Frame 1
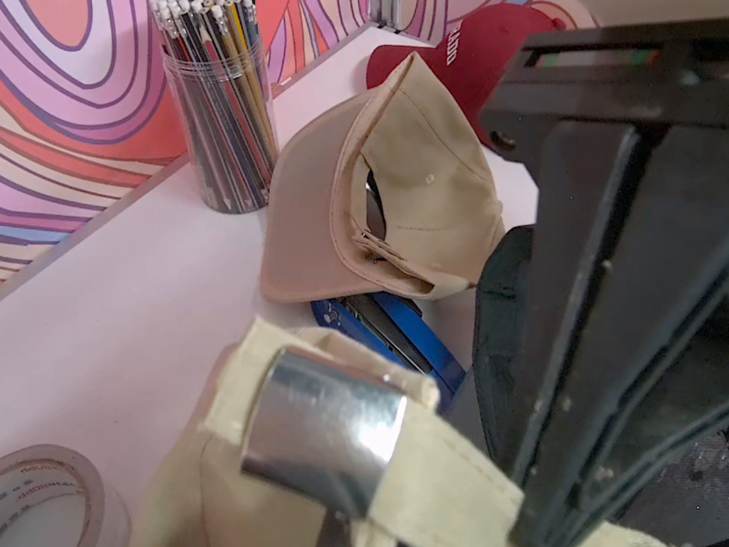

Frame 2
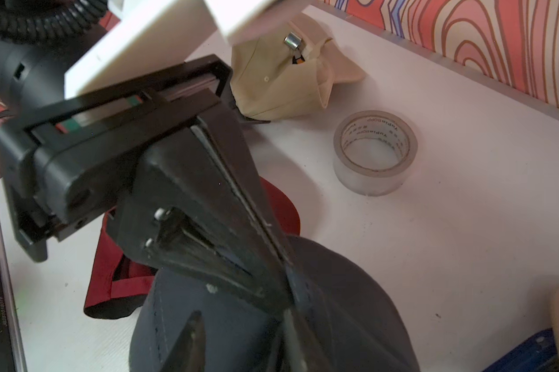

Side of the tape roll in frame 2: right.
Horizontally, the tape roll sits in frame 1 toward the left.
